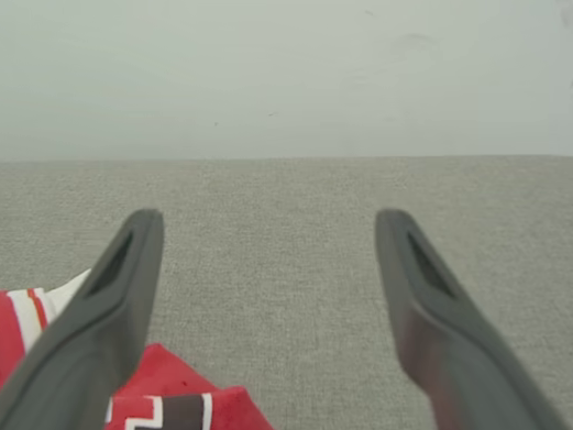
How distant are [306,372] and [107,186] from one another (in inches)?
10.08

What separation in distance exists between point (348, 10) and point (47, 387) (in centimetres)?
57.0

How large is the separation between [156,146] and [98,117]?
0.078 m

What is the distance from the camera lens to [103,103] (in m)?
0.629

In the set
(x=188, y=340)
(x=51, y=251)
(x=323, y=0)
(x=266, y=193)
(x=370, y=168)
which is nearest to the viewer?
(x=188, y=340)

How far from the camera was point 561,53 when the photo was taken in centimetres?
59.7

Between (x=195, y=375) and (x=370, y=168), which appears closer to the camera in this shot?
(x=195, y=375)

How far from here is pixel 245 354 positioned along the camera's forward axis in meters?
0.290

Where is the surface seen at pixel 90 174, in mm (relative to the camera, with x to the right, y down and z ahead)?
(-177, -37, 475)

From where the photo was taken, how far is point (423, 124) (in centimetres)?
64.5

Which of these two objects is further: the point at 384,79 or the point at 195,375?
the point at 384,79

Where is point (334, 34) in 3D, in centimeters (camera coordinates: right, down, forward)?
(5.3, -20.0, 58.8)

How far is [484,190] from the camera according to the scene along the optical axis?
0.436 meters

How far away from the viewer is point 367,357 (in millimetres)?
289

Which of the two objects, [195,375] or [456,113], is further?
[456,113]

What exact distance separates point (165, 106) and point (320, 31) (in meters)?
0.201

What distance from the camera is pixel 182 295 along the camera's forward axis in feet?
1.072

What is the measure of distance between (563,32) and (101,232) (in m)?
0.524

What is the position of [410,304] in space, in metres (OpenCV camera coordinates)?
(0.019, 0.014, 0.086)

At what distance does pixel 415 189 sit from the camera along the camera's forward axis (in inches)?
17.22

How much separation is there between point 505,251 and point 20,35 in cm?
54.9

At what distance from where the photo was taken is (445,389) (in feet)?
0.255

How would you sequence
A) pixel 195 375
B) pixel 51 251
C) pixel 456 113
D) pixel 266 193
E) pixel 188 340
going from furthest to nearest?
pixel 456 113 > pixel 266 193 > pixel 51 251 > pixel 188 340 > pixel 195 375
